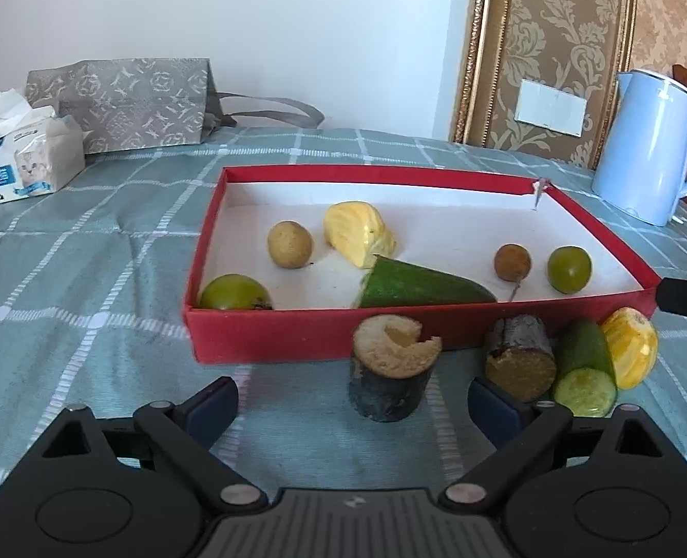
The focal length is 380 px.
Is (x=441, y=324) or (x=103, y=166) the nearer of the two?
(x=441, y=324)

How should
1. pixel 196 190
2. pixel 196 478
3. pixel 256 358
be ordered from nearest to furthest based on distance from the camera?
pixel 196 478 < pixel 256 358 < pixel 196 190

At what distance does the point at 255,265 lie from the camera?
241 millimetres

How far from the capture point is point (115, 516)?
0.05 m

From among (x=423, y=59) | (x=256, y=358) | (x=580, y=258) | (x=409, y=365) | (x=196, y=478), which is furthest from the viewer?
(x=423, y=59)

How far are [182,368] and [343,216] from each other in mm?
137

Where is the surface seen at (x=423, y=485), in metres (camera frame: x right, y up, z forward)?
(0.030, -0.080, 0.131)

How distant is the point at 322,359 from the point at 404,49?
71.9 centimetres

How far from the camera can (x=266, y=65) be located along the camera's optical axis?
67.5cm

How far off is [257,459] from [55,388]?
110 millimetres

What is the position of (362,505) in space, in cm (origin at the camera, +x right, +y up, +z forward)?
(0.3, -3.8, 5.6)

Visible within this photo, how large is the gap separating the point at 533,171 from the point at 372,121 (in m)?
0.35

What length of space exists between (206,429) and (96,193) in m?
0.34

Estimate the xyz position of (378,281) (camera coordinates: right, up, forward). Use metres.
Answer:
(0.017, -0.001, 0.188)

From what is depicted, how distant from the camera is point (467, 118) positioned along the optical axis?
26.29 inches

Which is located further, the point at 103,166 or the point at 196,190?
the point at 103,166

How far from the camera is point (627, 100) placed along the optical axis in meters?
0.43

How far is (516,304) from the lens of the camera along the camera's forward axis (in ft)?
0.58

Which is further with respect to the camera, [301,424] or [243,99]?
[243,99]

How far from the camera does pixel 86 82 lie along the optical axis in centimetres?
38.1

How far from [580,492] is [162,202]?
0.36 meters

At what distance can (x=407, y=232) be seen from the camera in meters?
0.30

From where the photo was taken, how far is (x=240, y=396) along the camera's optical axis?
0.527 ft
